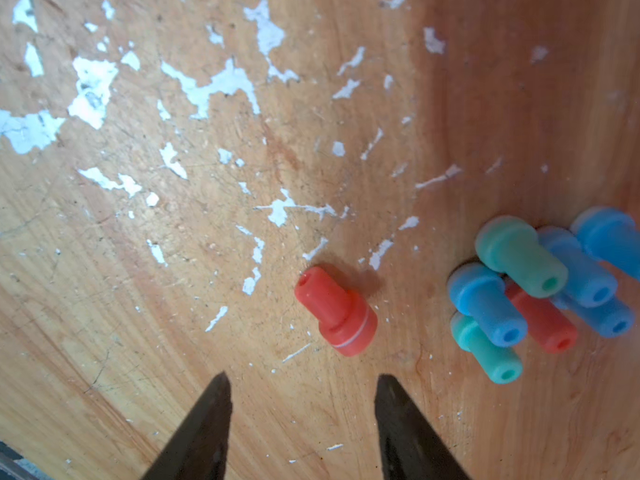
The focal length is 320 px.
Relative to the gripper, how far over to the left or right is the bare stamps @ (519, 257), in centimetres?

9.3 cm to the right or so.

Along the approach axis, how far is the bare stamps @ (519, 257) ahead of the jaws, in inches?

About 2.2 in, forward only.

